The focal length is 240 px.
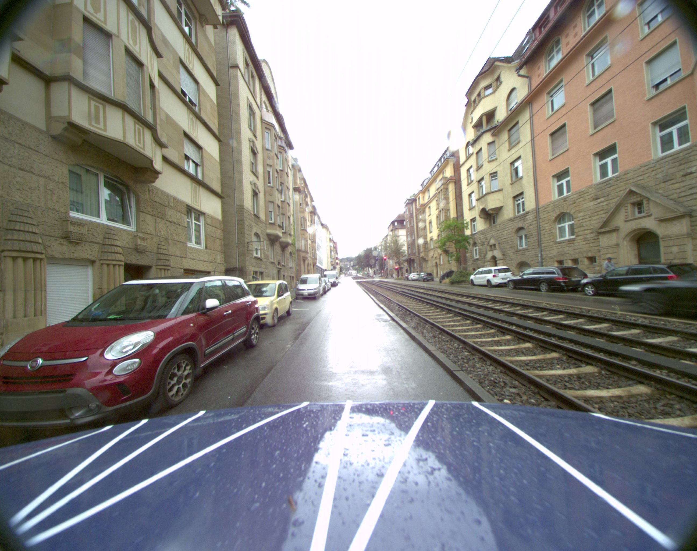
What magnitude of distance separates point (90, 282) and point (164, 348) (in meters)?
5.95

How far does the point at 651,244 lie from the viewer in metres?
13.6

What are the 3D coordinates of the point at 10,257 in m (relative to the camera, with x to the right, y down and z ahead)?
(-6.71, -0.40, 4.83)

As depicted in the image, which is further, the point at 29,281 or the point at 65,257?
the point at 65,257

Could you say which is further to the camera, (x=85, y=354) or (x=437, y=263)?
(x=437, y=263)

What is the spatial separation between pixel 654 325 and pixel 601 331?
3.75 feet

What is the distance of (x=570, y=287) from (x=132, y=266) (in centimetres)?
1980

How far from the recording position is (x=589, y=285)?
1188cm

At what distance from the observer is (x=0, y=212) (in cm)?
483

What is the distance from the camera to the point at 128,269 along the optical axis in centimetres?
800

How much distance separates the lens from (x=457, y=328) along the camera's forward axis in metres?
7.48

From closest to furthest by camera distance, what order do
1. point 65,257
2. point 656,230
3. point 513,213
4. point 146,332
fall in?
point 146,332 < point 65,257 < point 656,230 < point 513,213

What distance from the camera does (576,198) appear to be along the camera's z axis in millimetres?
17169

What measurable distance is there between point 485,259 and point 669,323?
24.0 m

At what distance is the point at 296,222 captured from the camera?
117 ft

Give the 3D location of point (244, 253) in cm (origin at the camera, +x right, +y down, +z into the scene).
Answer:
(-703, -162, 1635)

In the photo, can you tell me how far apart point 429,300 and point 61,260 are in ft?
45.7

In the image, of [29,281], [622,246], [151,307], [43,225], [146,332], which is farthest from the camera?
[622,246]

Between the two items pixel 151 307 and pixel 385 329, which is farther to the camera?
pixel 385 329

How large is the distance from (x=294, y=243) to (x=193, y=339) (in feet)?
93.4

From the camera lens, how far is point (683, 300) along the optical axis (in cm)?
627

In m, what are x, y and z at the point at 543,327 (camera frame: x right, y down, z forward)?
(5.37, 1.36, 6.80)

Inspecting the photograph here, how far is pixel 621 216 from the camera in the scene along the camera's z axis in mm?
14300
